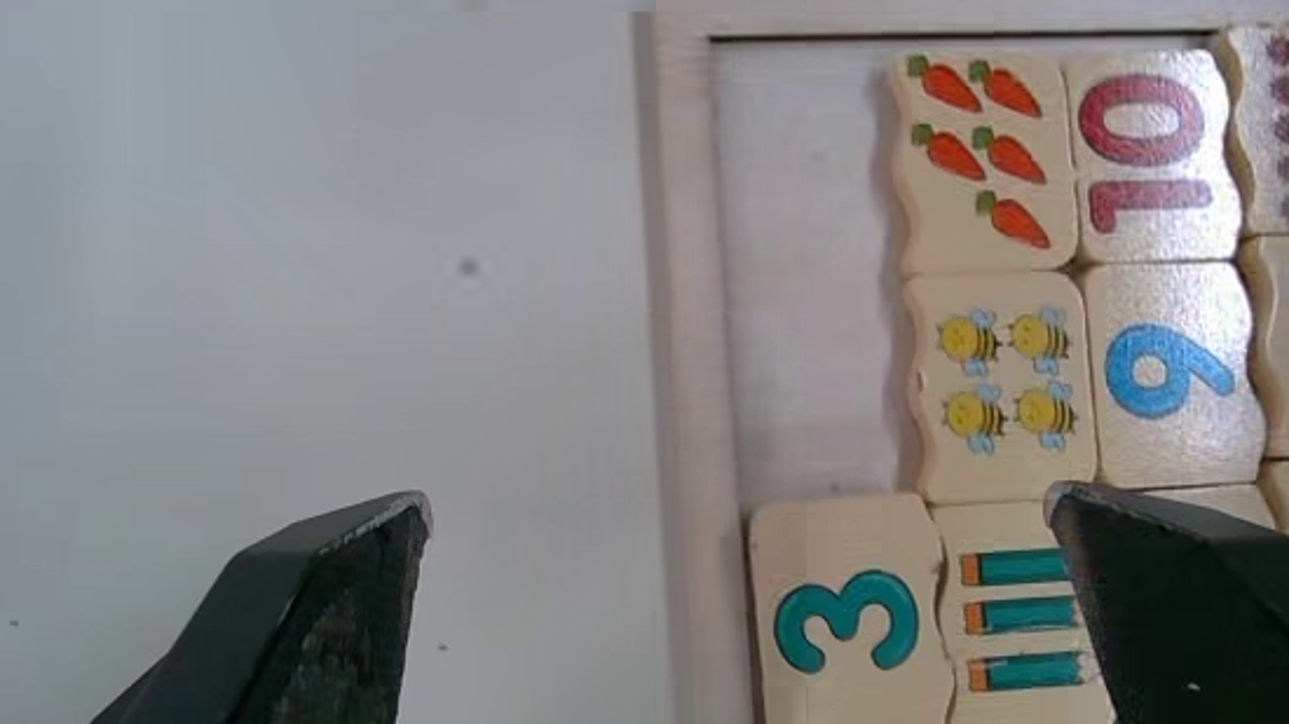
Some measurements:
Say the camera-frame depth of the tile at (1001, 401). 5.5 inches
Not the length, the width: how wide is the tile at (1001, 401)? 1.1 inches
